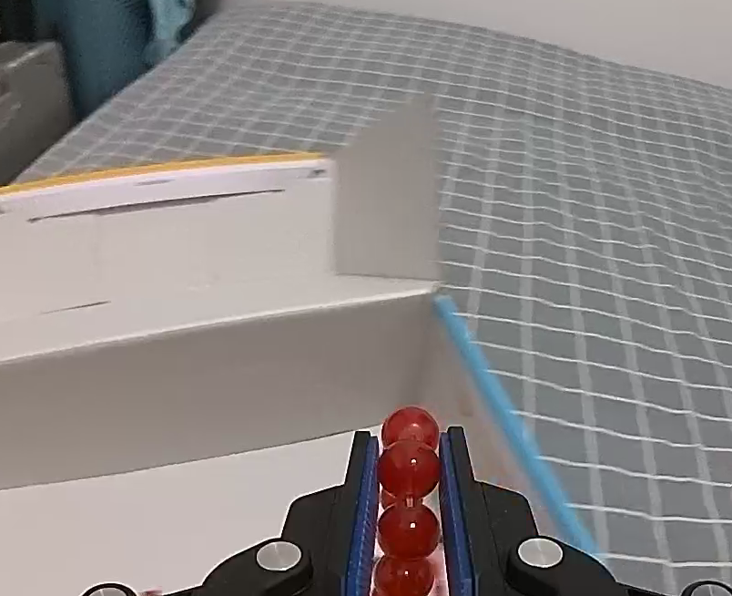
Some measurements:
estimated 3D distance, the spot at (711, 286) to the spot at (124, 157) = 75.8 cm
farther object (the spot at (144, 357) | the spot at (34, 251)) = the spot at (34, 251)
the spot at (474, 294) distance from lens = 51.4 cm
